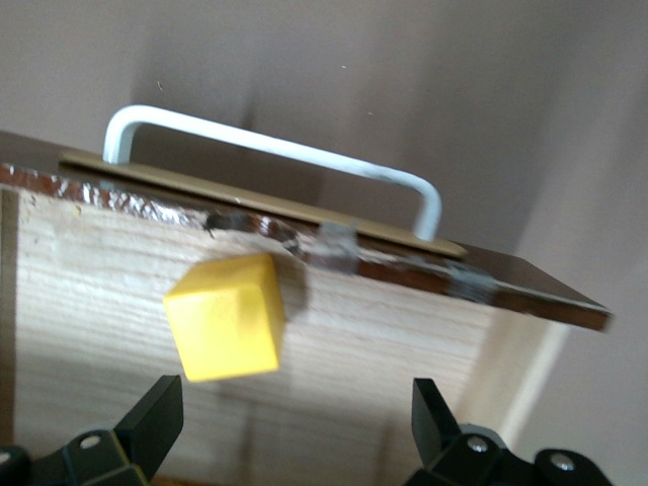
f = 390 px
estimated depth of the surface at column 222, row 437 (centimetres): 27.6
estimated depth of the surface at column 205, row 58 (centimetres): 31.4
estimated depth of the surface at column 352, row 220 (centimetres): 20.2
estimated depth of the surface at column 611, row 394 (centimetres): 41.5
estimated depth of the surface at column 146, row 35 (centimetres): 30.8
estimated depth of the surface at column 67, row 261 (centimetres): 23.5
